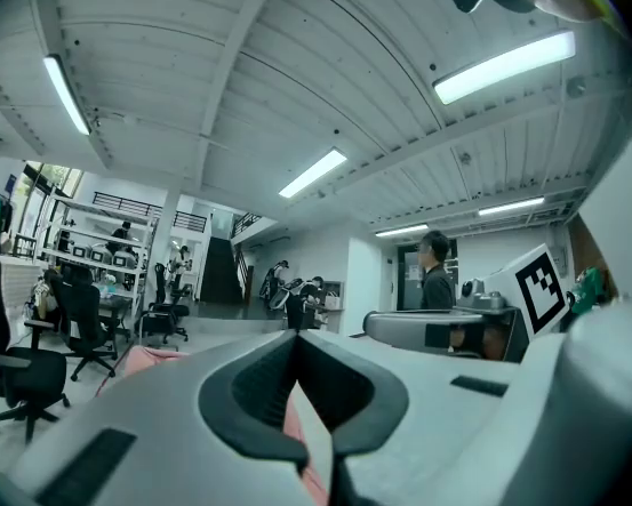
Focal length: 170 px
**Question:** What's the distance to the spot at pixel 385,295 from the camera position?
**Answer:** 5.17 metres

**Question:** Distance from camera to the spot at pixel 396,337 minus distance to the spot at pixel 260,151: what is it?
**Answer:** -1.96 metres

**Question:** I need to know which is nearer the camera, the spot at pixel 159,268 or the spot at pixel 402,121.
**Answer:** the spot at pixel 402,121

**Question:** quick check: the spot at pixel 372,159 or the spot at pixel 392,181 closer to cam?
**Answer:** the spot at pixel 372,159

